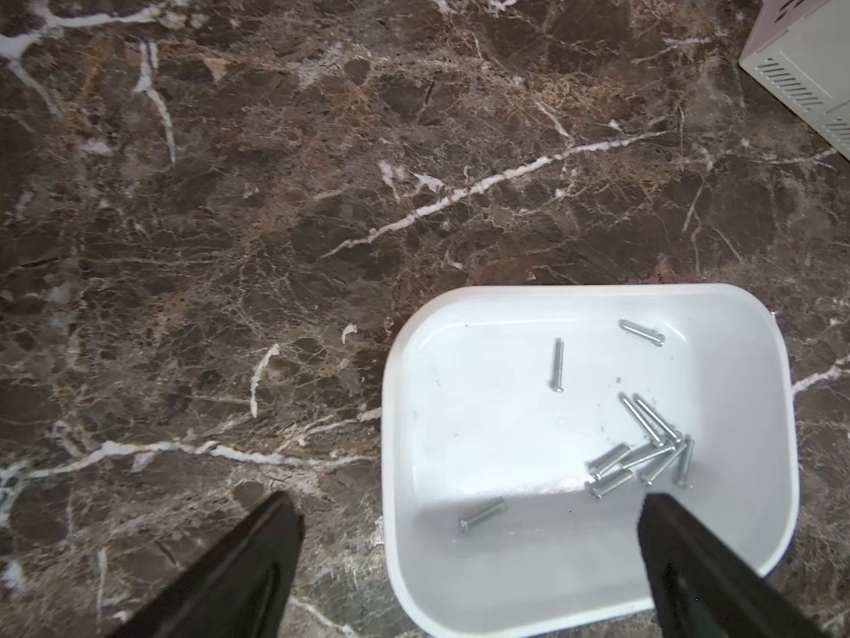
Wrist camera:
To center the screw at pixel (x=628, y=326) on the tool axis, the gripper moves 0.116 metres right and 0.058 metres down.
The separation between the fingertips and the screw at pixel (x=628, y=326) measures 0.222 metres.
